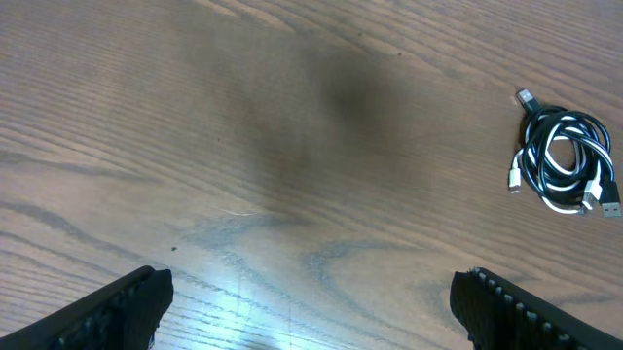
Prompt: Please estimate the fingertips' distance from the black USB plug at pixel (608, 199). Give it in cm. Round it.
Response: roughly 34 cm

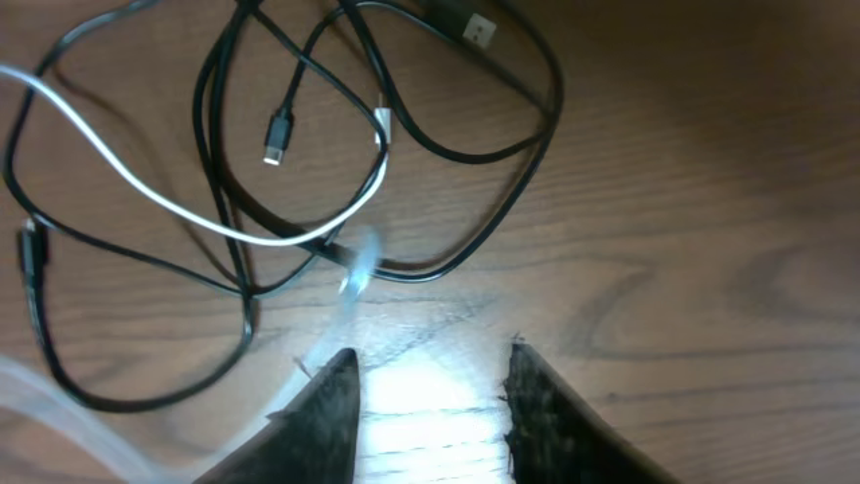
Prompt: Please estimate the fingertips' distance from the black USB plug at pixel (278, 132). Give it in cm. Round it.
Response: roughly 17 cm

